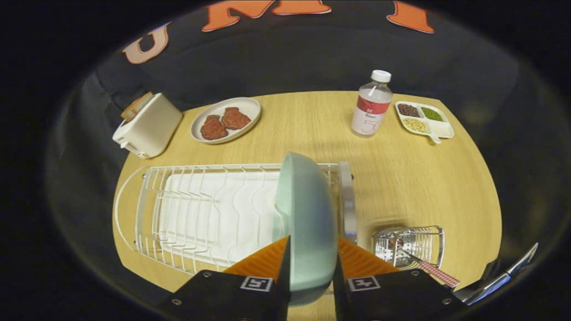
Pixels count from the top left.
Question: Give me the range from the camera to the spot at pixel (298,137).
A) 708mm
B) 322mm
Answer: B

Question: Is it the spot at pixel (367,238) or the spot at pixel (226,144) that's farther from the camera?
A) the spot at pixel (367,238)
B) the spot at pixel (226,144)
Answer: B

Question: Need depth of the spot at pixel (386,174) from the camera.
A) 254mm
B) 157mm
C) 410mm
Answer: A

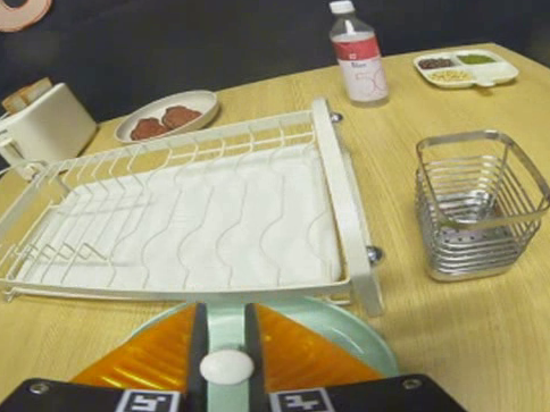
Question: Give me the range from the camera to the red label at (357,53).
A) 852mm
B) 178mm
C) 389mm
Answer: C

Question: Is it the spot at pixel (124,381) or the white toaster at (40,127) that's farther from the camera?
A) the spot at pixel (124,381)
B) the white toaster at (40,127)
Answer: B

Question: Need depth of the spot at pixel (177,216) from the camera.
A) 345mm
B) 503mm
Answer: A

